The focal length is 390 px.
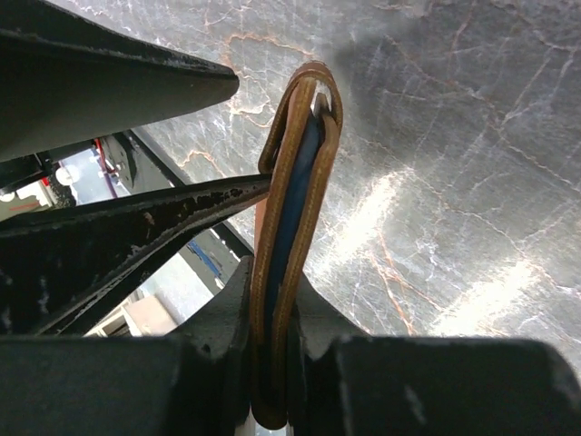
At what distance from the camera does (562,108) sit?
0.111 m

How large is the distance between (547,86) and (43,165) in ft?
1.516

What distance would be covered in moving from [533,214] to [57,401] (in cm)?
14.2

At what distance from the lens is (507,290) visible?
15.4cm

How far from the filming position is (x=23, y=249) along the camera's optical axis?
0.193ft

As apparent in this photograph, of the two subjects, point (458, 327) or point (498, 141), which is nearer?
point (498, 141)

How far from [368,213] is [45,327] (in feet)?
0.501

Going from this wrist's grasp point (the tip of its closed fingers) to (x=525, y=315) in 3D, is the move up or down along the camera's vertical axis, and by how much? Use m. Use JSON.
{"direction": "down", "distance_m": 0.020}

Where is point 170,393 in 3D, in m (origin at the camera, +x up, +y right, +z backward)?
(-0.014, -0.010, -0.031)

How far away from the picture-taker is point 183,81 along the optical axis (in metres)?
0.106

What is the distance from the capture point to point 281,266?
0.082 m

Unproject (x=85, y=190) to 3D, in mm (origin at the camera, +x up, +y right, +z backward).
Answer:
(55, -408, -761)

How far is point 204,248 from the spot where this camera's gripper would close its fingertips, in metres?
0.252

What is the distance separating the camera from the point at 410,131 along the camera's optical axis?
150 mm

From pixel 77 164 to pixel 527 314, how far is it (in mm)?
748

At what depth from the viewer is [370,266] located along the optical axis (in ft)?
0.686

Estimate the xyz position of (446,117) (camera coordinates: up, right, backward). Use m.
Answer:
(0.035, 0.054, -0.137)

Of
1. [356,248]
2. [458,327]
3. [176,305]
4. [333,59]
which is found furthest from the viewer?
[176,305]

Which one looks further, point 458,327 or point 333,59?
point 458,327

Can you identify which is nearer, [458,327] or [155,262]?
[155,262]

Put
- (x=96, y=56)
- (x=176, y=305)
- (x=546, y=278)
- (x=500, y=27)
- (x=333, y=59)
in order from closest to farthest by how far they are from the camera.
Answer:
(x=96, y=56), (x=500, y=27), (x=546, y=278), (x=333, y=59), (x=176, y=305)

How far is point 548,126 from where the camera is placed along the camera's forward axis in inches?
4.55

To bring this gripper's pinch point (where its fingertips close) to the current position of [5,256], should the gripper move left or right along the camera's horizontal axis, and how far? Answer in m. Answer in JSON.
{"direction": "left", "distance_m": 0.035}

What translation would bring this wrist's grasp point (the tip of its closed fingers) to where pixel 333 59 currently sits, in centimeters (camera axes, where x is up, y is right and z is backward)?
(8.2, 2.5, -1.1)

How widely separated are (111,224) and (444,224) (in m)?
0.130

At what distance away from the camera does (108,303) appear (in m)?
0.113
